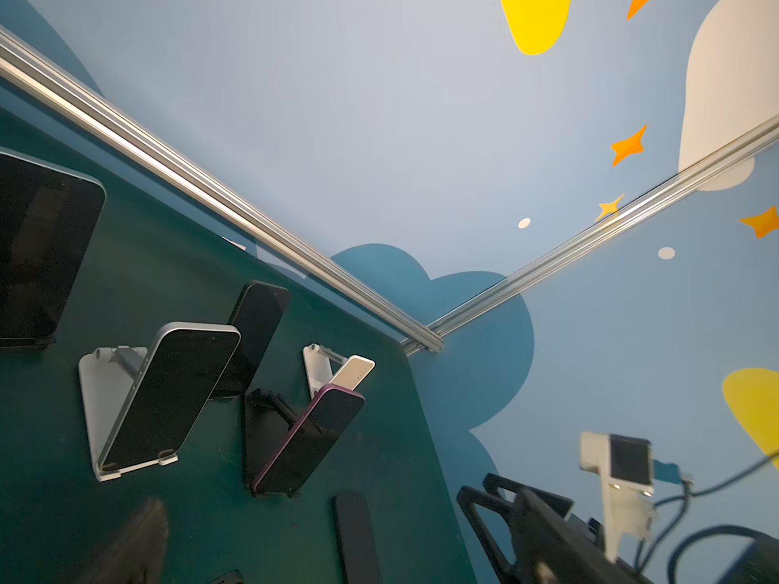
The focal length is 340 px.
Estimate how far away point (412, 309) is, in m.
0.858
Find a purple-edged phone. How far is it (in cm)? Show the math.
Location: (333, 409)
Endpoints: (271, 492), (347, 389)
Span in the image = √((347 - 271)² + (492 - 389)²) = 128 px
True span ≈ 14.5 cm
Distance = focal length · true span / span in the image = 340 · 14.5 / 128 = 38.5 cm
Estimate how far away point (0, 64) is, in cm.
32.7
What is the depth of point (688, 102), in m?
0.570
